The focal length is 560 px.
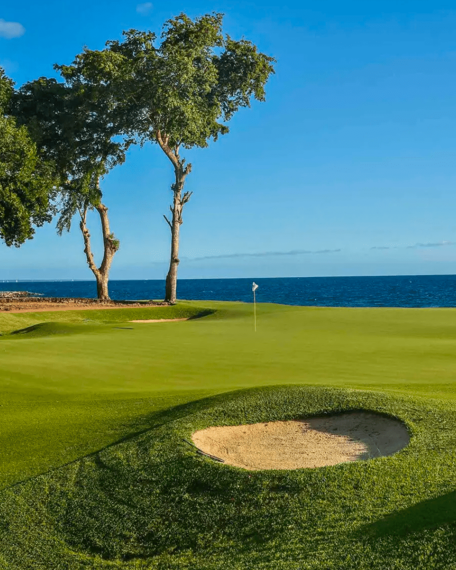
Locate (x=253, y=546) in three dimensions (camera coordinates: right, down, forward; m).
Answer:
(0.28, 2.78, 5.97)

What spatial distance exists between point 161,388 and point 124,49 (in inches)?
1244

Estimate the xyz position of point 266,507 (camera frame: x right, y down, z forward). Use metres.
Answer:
(0.46, 2.64, 6.66)

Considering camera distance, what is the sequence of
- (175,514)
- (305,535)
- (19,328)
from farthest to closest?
(19,328) > (175,514) > (305,535)

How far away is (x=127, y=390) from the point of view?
503 inches

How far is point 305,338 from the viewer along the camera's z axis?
842 inches

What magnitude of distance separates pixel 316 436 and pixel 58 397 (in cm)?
603

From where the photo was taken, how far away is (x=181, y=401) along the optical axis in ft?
37.2

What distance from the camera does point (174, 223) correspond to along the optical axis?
41581mm

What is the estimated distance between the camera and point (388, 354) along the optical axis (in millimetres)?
16858

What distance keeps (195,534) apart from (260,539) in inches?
33.8

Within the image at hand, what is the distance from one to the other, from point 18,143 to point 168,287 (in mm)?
14435

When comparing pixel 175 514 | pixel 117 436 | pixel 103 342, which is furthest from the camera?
pixel 103 342

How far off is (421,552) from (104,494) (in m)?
4.26

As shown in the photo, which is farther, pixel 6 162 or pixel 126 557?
pixel 6 162

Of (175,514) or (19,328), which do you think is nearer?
(175,514)

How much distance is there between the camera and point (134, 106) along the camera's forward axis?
38558 mm

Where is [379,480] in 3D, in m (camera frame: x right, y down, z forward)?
(1.81, 2.33, 6.70)

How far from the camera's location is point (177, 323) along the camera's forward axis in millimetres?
28724

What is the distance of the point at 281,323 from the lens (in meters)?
27.0

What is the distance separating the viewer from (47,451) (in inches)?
355

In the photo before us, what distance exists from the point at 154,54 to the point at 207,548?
115 ft

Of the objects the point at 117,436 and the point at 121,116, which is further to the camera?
the point at 121,116
